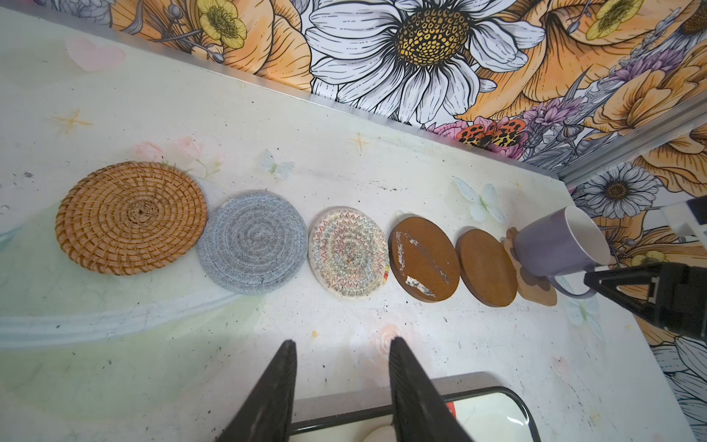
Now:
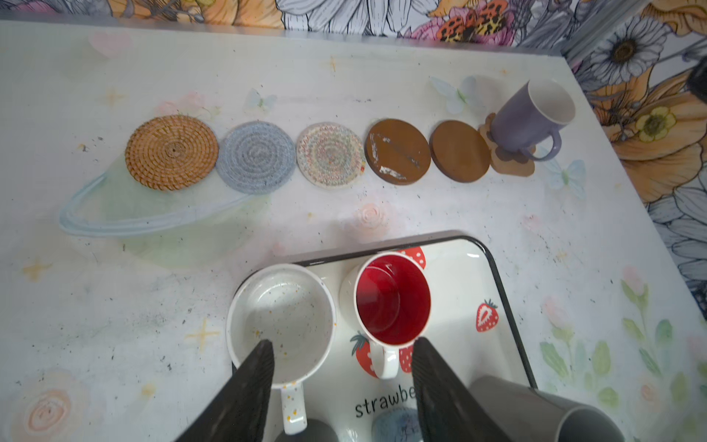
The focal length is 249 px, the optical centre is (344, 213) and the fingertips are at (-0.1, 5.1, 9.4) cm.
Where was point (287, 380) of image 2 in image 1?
out of view
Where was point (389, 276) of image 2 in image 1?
out of view
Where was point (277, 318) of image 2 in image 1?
out of view
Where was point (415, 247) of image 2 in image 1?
[447, 402]
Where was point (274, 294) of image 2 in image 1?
out of view
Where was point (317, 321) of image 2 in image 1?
out of view
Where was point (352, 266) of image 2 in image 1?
[368, 430]
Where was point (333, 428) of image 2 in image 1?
out of view
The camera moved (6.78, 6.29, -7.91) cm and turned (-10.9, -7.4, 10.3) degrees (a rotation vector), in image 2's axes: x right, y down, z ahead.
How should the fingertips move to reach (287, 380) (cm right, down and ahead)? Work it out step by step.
Match in image 1: out of view, so can't triangulate
Depth by eye: about 19.5 cm
Right of the camera: about -4.5 cm
Down from the camera: about 12.3 cm
From the fingertips = (right, down, depth) - fingertips = (-4.5, 12.3, 19.5) - (-0.1, 5.1, 9.4) = (-4.4, 7.2, 10.1) cm
Between the fingers? no
